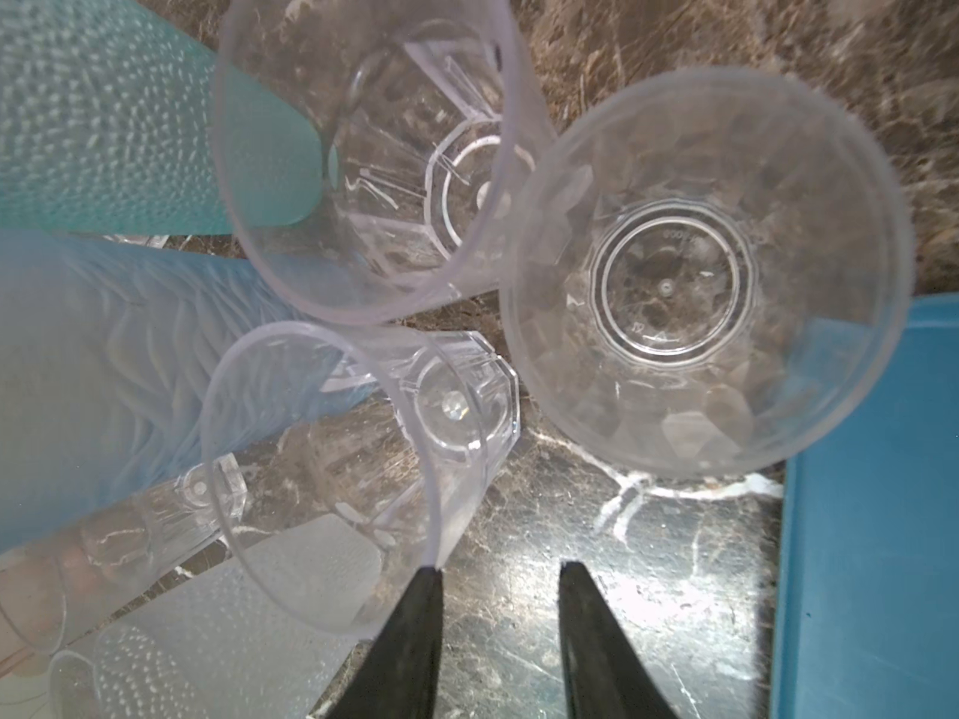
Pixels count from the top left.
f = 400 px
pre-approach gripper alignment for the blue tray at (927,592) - Right 13.8 cm and down 3.4 cm.
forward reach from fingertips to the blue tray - 2.4 cm.
